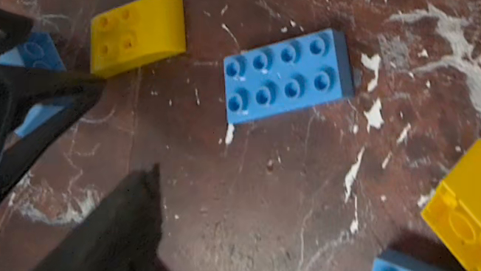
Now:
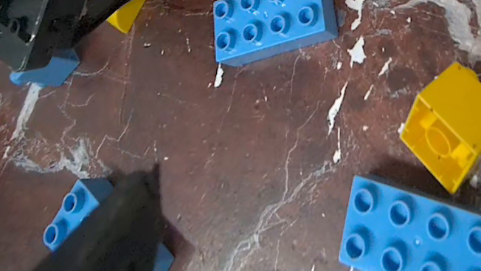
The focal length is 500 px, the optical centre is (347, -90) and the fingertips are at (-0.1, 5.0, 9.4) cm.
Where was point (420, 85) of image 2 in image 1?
[441, 157]
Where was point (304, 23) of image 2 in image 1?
[319, 89]
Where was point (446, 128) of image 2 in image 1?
[471, 217]
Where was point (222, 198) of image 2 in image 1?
[236, 263]
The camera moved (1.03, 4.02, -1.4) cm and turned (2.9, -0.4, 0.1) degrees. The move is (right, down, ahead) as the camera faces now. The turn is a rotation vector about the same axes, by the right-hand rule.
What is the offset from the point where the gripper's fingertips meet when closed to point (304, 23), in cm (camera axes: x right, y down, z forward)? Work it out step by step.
Match in image 1: (319, 89)
Lens distortion: small
Without the rotation = (319, 89) rotated by (-2.9, 0.4, -0.1) degrees = (322, 118)
Shift in y = 118 - 23 = 95 px
Pixels from centre = 118 - (-90) = 208 px
Depth = (focal length × move down - pixels from centre × move ahead) / shift = (500 × 4.02 - 208 × (-1.4)) / 95 = (2010 - (-291.2)) / 95 = 2301.2 / 95 = 24.2 cm
Right of the camera ≈ -2.1 cm
Down from the camera ≈ 5.1 cm
Offset = (right, down, depth) - fingertips = (-2.1, 5.1, 24.2) - (-0.1, 5.0, 9.4) = (-2.0, 0.1, 14.8) cm
Is that point where the fingertips would close? no
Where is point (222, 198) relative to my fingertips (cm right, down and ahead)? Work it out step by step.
Match in image 1: (236, 263)
Lens distortion: small
Without the rotation = (236, 263) rotated by (-2.9, 0.4, -0.1) degrees = (236, 302)
Shift in y = 302 - 198 = 104 px
Pixels from centre = 302 - (-90) = 392 px
Depth = (focal length × move down - pixels from centre × move ahead) / shift = (500 × 4.02 - 392 × (-1.4)) / 104 = (2010 - (-548.8)) / 104 = 2558.8 / 104 = 24.6 cm
Right of the camera ≈ -6.2 cm
Down from the camera ≈ 13.2 cm
Offset = (right, down, depth) - fingertips = (-6.2, 13.2, 24.6) - (-0.1, 5.0, 9.4) = (-6.1, 8.2, 15.2) cm
Is that point where the fingertips would close? no
